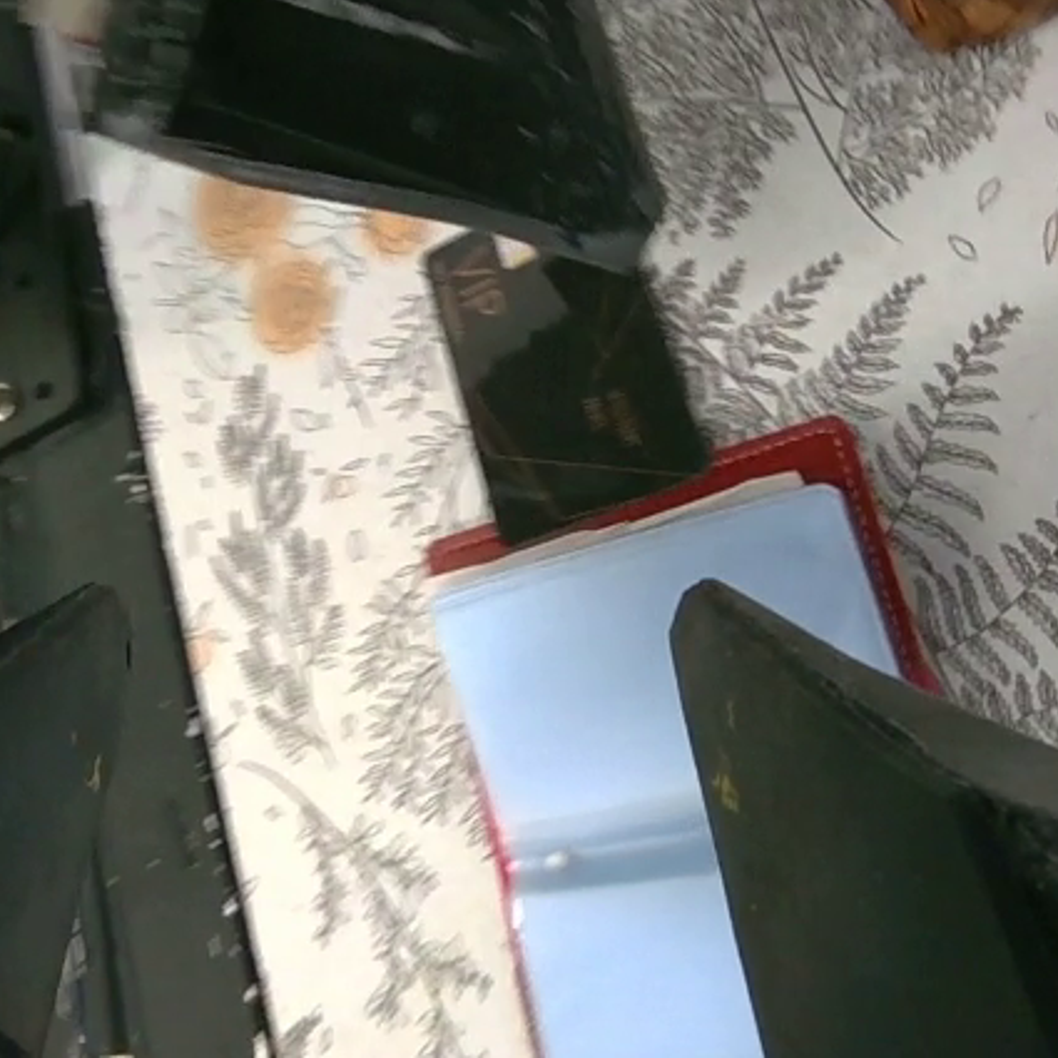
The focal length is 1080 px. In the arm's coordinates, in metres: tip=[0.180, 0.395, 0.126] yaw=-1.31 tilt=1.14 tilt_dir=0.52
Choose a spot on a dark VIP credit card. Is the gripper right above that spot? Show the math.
Dark VIP credit card: at (583, 424)
Where the gripper would land: (614, 633)
Error right in the picture ≈ -0.010 m
Error up in the picture ≈ 0.050 m
Picture right, in the arm's axes = (cos(yaw), sin(yaw)) = (cos(-1.31), sin(-1.31)) = (0.258, -0.966)
Picture up, in the arm's axes = (-sin(yaw), cos(yaw)) = (0.966, 0.258)
Move = error right × picture right + error up × picture up = -0.010 × (0.258, -0.966) + 0.050 × (0.966, 0.258) = (0.046, 0.023) m
New position = tip + move = (0.180, 0.395) + (0.046, 0.023) = (0.226, 0.418) m
Length of the move = √(0.046² + 0.023²) = 0.051 m
Lined up (within 0.02 m)? 0.051 ≥ 0.02, so no
